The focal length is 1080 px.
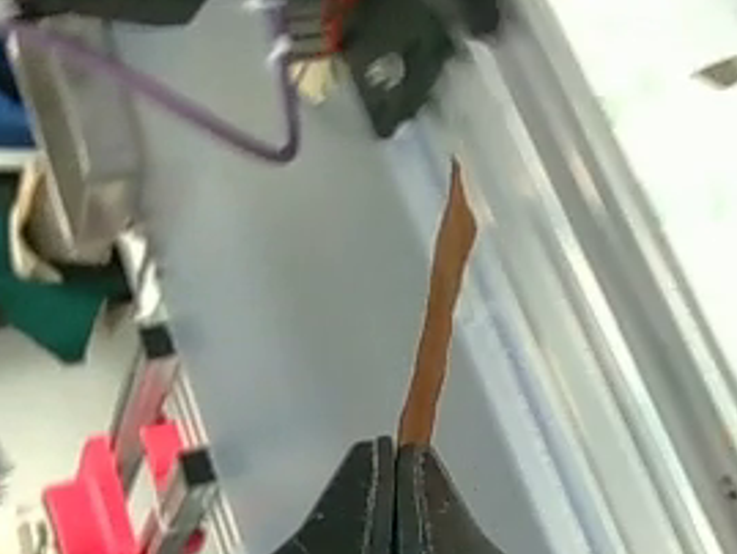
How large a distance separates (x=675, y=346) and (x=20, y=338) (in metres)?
2.108

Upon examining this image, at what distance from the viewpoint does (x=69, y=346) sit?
6.716 ft

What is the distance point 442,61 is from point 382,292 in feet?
0.412

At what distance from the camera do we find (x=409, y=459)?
13.4 cm

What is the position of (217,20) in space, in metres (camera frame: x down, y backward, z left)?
(-0.149, -0.641, 0.088)

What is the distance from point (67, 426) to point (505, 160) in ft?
6.255

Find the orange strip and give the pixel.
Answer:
(436, 316)

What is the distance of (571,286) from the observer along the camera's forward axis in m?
0.370

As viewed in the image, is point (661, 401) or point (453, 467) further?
point (453, 467)

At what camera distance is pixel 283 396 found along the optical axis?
2.149ft

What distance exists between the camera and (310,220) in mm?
566

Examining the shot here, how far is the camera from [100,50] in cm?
83.9

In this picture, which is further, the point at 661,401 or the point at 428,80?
the point at 428,80

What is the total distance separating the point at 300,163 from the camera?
1.867 feet

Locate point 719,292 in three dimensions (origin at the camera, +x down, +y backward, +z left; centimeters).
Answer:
(0.4, -30.7, -10.1)

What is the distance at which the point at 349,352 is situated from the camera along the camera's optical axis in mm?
553

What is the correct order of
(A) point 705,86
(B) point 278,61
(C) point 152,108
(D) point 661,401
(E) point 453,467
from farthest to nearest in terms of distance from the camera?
(C) point 152,108 > (B) point 278,61 > (E) point 453,467 > (D) point 661,401 > (A) point 705,86

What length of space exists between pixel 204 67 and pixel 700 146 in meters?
0.429
